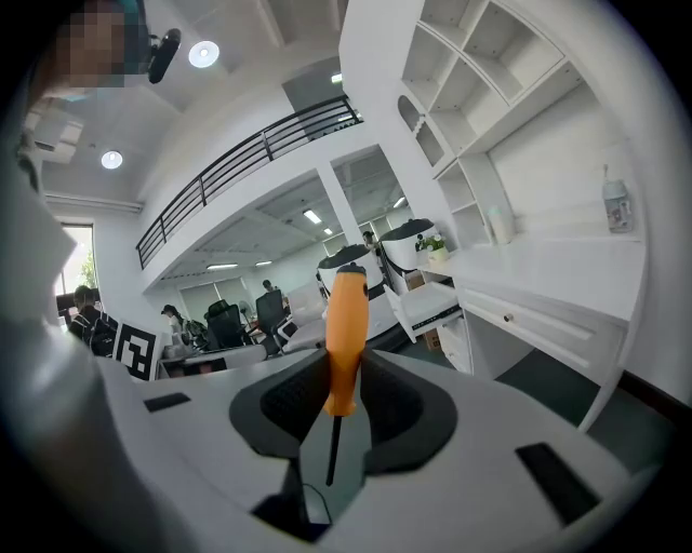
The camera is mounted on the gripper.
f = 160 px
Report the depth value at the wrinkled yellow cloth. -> I don't see any wrinkled yellow cloth in this image.
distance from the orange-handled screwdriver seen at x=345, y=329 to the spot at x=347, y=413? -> Approximately 0.06 m.
